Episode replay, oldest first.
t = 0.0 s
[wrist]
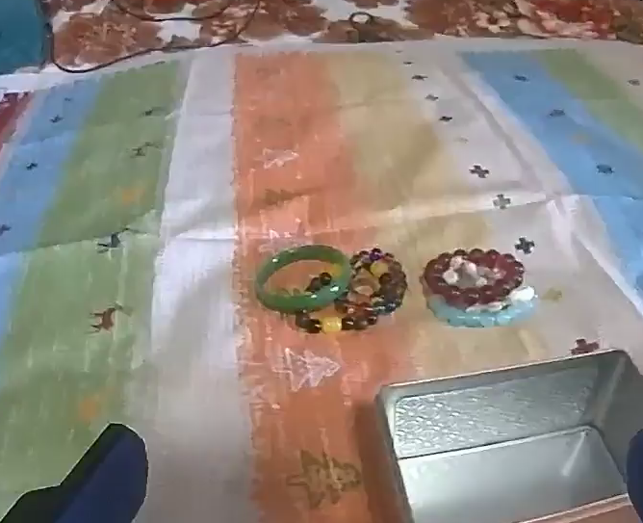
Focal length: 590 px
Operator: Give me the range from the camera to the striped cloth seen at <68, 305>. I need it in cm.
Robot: 42.4
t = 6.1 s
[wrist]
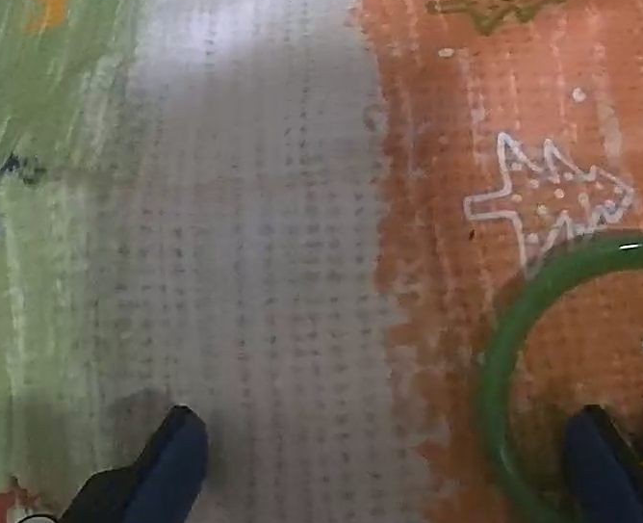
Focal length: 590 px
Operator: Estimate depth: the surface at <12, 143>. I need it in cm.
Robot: 14.9
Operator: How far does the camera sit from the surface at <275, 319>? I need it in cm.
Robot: 12.5
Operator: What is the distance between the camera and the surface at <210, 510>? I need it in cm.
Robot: 11.1
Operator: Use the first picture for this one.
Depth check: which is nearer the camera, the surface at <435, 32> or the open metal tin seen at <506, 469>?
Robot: open metal tin seen at <506, 469>
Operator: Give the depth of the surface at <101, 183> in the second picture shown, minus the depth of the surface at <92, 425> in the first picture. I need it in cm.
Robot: -20.1
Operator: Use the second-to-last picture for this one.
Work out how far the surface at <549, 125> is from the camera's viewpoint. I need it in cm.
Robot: 62.3
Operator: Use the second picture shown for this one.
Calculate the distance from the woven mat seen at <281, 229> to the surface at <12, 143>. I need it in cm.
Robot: 8.5
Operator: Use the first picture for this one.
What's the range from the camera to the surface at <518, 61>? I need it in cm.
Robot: 77.9
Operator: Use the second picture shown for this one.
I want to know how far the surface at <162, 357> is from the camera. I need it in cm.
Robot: 12.3
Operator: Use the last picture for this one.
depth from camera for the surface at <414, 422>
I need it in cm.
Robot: 11.5
